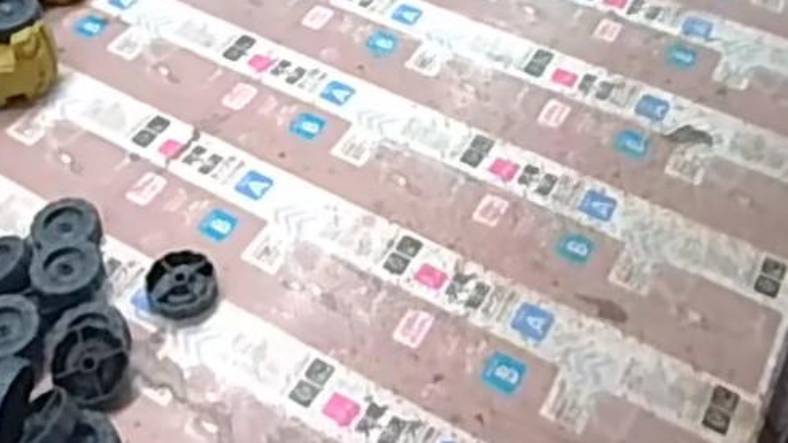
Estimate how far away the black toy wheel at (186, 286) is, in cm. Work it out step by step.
Opposite edges: (144, 286), (218, 286)
Actual span ≈ 4.1 cm
Span in pixels = 218 - 144 = 74 px
Focal length ≈ 980 px
Distance from the camera = focal length × actual span / span in pixels = 980 × 4.1 / 74 = 54.3 cm
